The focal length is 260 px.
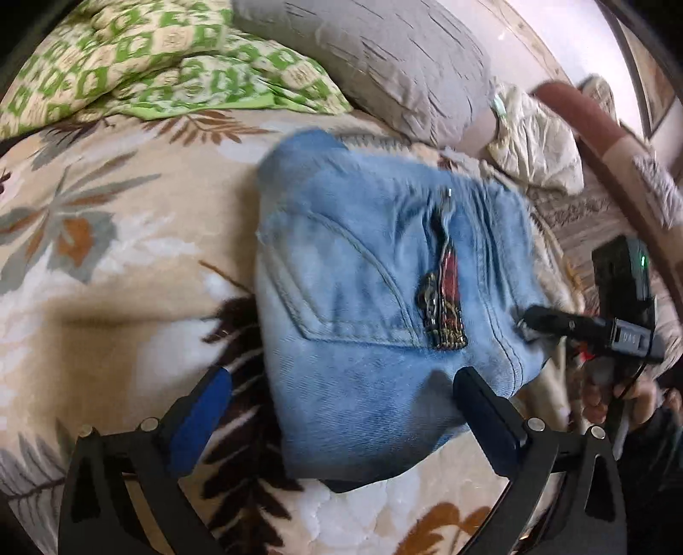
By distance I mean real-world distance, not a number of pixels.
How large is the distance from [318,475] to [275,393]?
3.9 centimetres

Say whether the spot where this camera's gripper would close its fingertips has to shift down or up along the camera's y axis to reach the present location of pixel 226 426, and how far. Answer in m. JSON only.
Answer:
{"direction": "down", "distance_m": 0.027}

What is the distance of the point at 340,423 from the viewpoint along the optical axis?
8.9cm

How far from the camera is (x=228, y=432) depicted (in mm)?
100

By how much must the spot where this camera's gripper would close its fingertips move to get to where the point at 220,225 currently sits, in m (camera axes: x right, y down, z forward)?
(-0.079, -0.080, 0.026)

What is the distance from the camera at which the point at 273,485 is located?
0.10 m

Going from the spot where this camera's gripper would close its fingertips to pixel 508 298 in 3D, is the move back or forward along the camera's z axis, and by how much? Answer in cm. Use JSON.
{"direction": "forward", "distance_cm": 2.6}

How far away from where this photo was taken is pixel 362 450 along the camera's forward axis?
86mm

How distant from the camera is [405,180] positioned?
0.513 feet

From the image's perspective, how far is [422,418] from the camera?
9.4 centimetres

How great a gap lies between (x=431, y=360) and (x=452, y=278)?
0.159 ft

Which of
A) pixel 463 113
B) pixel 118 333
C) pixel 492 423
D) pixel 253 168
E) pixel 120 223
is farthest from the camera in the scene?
pixel 463 113

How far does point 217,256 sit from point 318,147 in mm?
93

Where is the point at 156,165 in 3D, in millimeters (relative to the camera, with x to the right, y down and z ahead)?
(-150, -105, 156)

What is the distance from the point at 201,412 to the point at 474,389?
0.333 ft

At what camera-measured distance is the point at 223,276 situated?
140mm

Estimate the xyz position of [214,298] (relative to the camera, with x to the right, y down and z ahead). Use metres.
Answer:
(-0.068, 0.003, 0.131)

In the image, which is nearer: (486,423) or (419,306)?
(486,423)

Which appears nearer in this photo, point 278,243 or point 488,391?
point 488,391

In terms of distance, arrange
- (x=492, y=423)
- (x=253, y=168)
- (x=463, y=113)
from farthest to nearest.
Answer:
(x=463, y=113), (x=253, y=168), (x=492, y=423)

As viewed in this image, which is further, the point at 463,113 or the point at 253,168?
the point at 463,113

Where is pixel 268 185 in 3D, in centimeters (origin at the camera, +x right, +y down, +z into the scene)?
(-4.2, -6.3, 14.0)

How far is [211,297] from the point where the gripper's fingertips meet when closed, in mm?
77

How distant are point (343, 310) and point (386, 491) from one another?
105mm

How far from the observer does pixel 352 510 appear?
10.0cm

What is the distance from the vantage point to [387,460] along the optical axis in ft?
0.29

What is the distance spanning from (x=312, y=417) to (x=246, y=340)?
5.9cm
